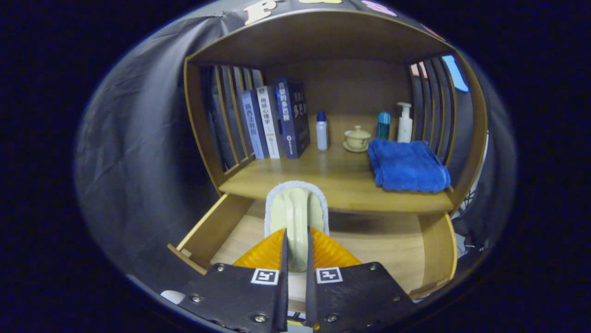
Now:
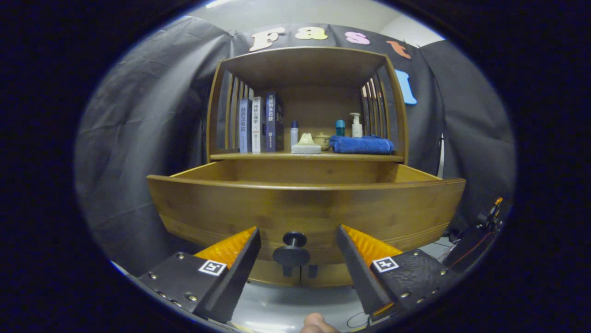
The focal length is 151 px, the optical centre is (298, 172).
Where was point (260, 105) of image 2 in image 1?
[268, 98]
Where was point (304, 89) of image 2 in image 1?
[330, 62]
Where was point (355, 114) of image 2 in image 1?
[404, 105]
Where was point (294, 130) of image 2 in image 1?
[322, 125]
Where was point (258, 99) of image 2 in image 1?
[265, 90]
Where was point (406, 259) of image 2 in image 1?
on the gripper
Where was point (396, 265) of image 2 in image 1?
on the gripper
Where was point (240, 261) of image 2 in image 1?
on the gripper
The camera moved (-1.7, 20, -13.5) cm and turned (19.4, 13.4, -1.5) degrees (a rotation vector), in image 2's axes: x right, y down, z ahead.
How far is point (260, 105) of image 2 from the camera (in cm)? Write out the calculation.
In image 1: (268, 98)
Lens distortion: too large to triangulate
Depth by eye ≈ 53.5 cm
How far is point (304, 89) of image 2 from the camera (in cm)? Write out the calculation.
In image 1: (330, 62)
Lens distortion: too large to triangulate
Depth by eye ≈ 66.1 cm
